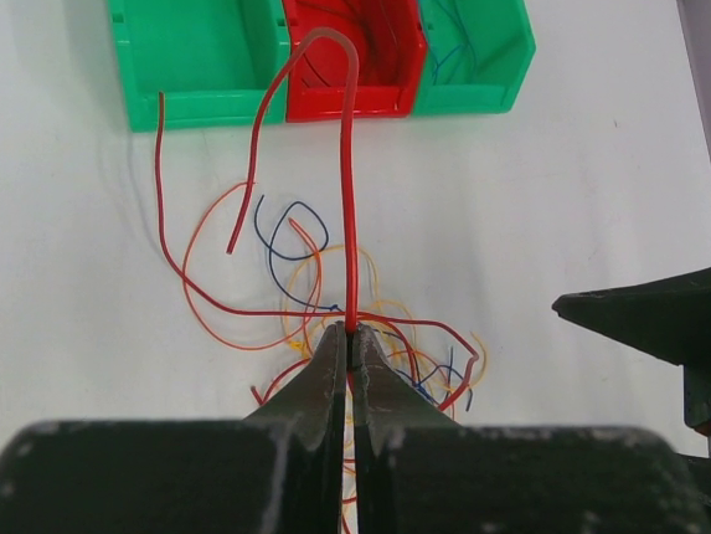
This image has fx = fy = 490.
camera to the surface at [91, 335] distance pls
Report lengths in cm. A rough figure will do. Answer in JSON.
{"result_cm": 35}

Distance of the surface at [72, 398] from the lens? Report lengths in cm. A rough figure will do. Answer in JSON.
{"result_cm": 34}

Estimate depth: the surface at [413, 280]. Report lengths in cm. A rough figure will do. Answer in JSON.
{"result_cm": 46}

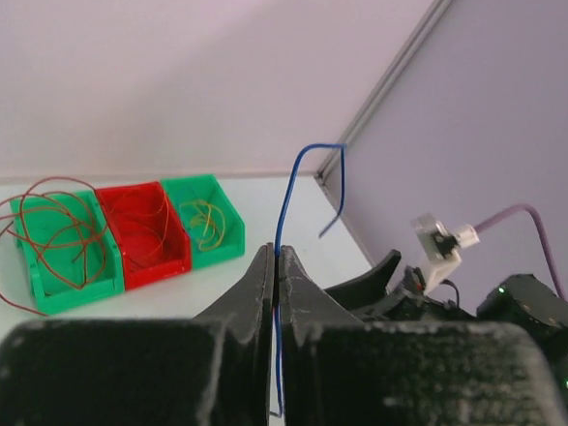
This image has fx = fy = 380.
camera to the surface at [83, 204] distance pls
Report lengths in cm. A rough figure will do. Answer in JSON.
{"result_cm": 62}

Distance of the surface at [527, 8] from the lens? Report lengths in cm. A rough figure will do. Answer in JSON.
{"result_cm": 70}

Estimate depth: the surface at [107, 25]. Report lengths in cm. A rough figure will do. Answer in JSON.
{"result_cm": 56}

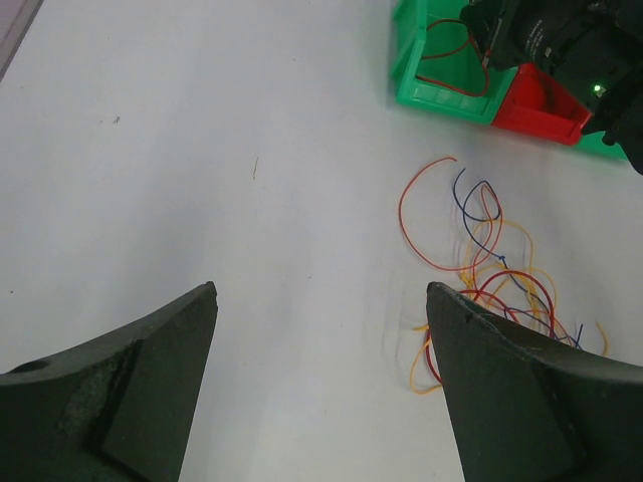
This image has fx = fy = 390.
camera to the surface at [24, 403] distance pls
Report lengths in cm. A rough figure will do. Answer in JSON.
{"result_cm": 5}

Distance of the surface at [396, 270] from the lens? Report lengths in cm. A rough figure will do. Answer in JSON.
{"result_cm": 41}

Estimate depth: the surface at [65, 420]. Report lengths in cm. A rough figure will do. Answer in JSON.
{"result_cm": 6}

